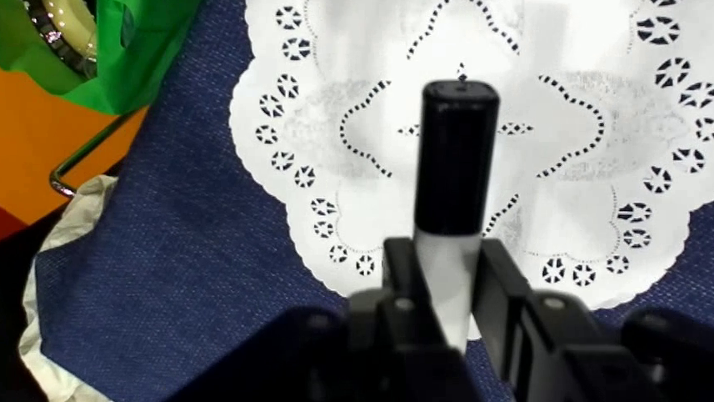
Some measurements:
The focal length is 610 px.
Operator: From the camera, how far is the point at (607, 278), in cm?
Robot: 33.0cm.
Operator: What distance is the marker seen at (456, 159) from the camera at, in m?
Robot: 0.160m.
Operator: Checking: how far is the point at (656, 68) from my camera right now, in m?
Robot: 0.272m.
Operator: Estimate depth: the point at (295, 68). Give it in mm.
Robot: 301mm.
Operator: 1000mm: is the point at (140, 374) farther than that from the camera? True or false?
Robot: False.
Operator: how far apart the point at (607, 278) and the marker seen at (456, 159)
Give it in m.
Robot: 0.208m.
